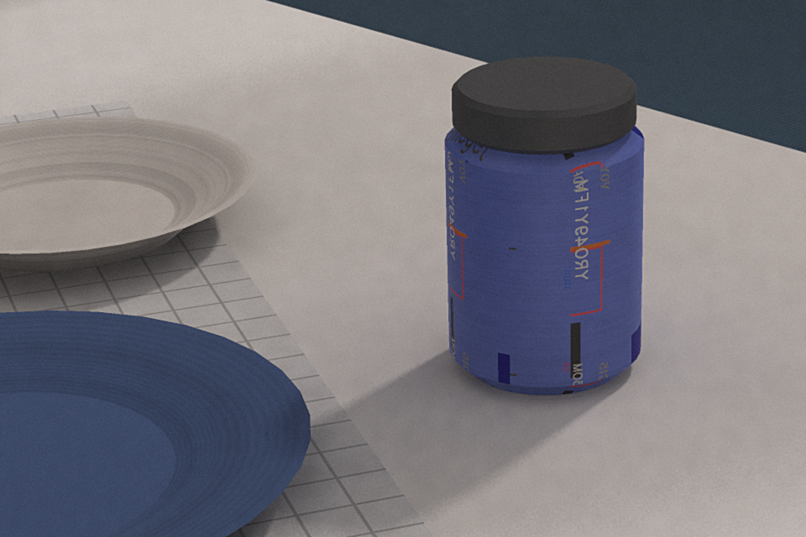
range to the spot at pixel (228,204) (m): 0.852
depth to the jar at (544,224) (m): 0.707
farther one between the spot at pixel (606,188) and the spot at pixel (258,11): spot at pixel (258,11)
